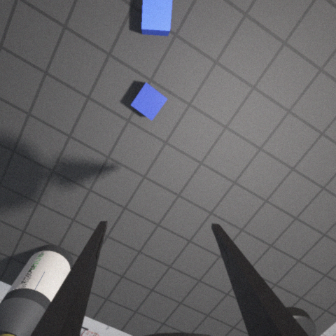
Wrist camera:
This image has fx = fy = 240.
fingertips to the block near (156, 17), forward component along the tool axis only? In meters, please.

0.140 m

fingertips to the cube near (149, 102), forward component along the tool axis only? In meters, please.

0.140 m

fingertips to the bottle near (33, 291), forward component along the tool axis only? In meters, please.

0.083 m

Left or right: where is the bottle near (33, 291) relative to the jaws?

left

